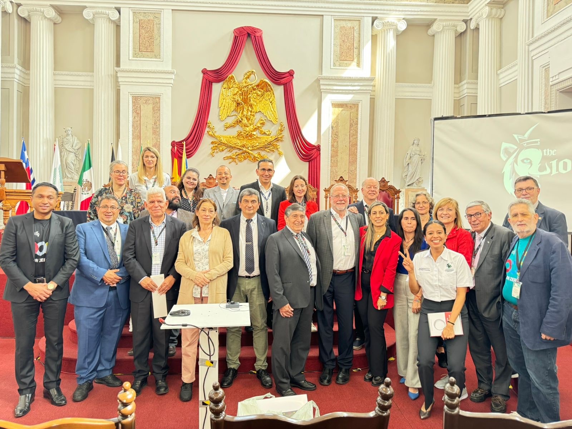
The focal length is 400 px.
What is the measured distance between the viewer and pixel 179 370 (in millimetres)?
3756

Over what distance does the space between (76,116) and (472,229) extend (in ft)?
32.7

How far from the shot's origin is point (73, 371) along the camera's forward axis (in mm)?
3779

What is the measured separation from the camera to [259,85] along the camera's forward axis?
9867 mm

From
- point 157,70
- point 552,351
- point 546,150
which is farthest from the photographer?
point 157,70

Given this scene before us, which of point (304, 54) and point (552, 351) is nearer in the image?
point (552, 351)

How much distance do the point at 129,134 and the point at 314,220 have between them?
748 cm

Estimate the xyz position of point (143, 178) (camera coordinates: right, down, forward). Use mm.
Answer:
(-1467, -366, 4125)

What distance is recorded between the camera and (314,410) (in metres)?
2.91

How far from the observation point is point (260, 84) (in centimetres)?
985

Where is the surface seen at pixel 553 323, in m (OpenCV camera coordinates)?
(1.63, 0.66, 2.44)

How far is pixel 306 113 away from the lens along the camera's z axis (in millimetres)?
9977

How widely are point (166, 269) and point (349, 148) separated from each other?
292 inches

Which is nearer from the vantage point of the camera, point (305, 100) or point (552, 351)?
point (552, 351)

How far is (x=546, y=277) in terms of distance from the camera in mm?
2531

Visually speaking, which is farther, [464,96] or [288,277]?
[464,96]

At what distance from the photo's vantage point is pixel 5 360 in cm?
396

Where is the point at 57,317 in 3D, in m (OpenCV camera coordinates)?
(-1.79, 0.81, 3.14)

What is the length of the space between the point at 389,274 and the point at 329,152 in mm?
6950

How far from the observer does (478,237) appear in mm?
3197

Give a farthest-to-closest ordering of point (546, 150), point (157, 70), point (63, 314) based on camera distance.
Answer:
point (157, 70)
point (546, 150)
point (63, 314)

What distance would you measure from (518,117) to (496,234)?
7.19ft

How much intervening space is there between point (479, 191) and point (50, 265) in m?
4.54
